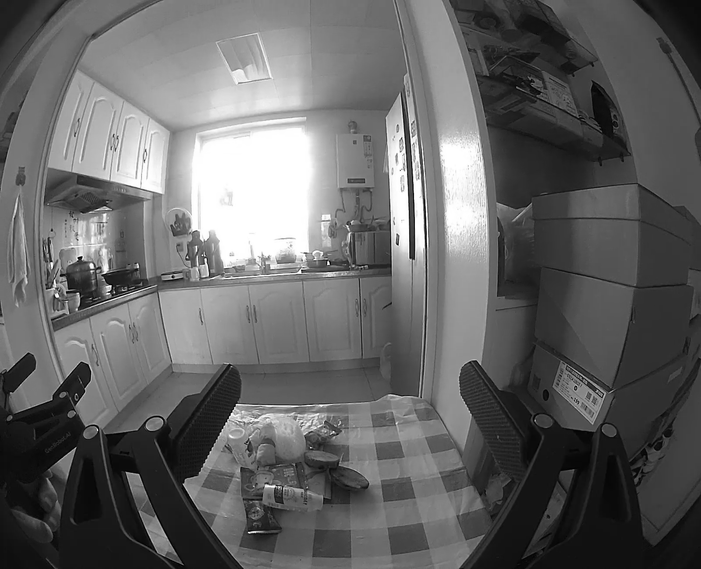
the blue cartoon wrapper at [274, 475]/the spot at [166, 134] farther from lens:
The spot at [166, 134]
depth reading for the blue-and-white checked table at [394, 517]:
0.310 m
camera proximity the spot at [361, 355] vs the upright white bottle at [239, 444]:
The upright white bottle at [239, 444]
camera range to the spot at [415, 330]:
1.179 m
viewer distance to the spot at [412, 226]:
1.160 m
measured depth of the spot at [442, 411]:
0.585 m
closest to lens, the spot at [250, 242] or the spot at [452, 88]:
The spot at [452, 88]
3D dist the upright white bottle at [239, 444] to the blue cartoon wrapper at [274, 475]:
0.083 m
